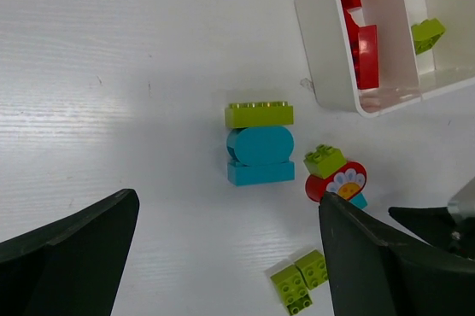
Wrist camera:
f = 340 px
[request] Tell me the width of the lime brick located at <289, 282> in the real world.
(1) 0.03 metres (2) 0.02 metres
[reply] 1
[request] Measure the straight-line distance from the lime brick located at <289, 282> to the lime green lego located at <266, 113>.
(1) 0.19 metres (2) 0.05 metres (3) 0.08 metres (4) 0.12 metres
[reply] 1
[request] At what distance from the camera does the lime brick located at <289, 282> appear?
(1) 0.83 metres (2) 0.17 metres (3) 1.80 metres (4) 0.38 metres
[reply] 4
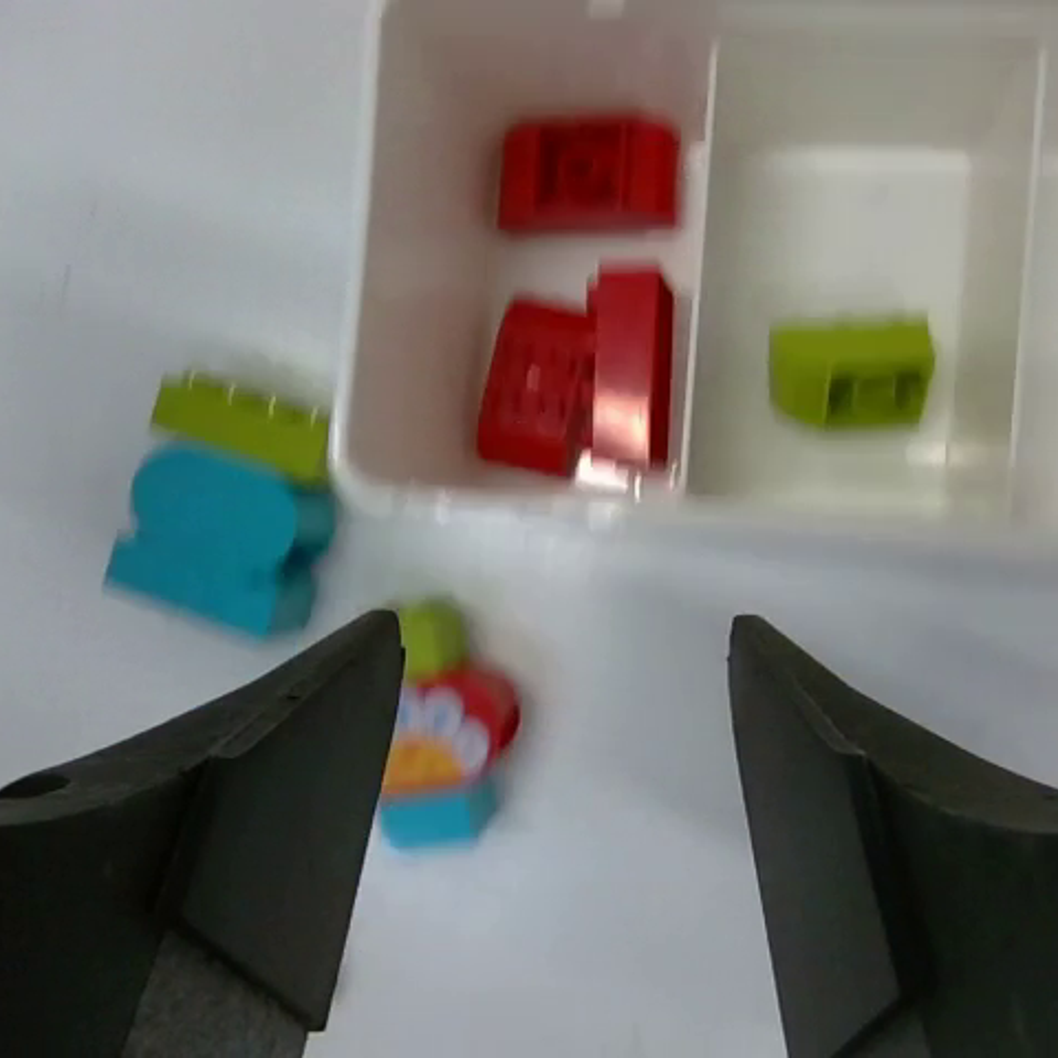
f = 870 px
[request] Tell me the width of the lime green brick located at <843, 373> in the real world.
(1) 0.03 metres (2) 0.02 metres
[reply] 1
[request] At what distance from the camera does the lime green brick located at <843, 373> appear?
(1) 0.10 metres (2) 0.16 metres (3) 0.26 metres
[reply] 3
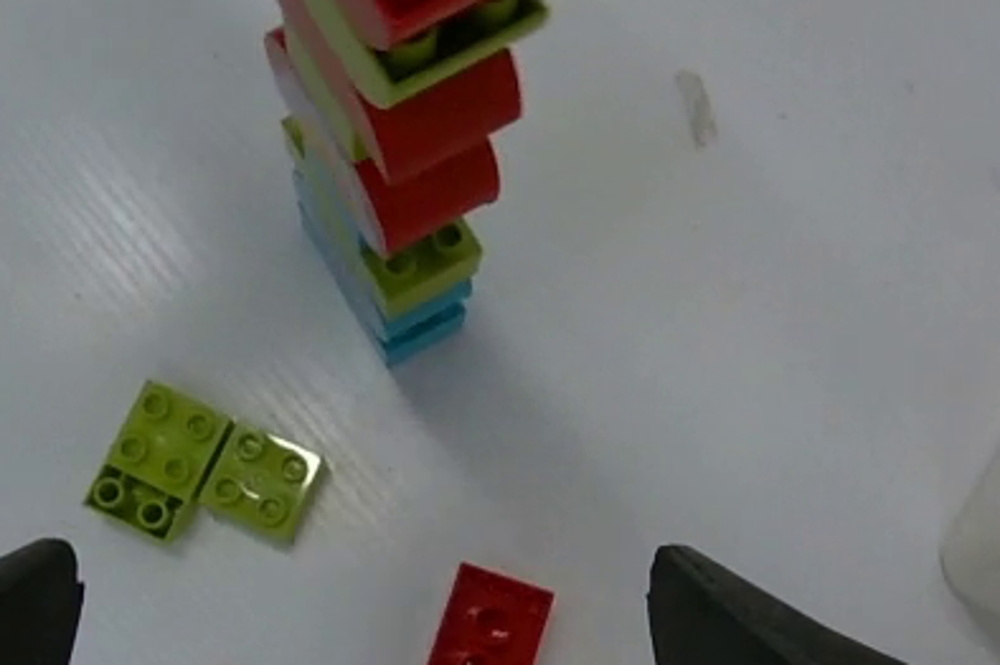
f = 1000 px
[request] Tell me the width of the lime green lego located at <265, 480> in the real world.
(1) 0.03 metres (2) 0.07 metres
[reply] 1
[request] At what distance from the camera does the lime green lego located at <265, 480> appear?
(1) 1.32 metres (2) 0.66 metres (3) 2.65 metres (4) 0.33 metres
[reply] 4
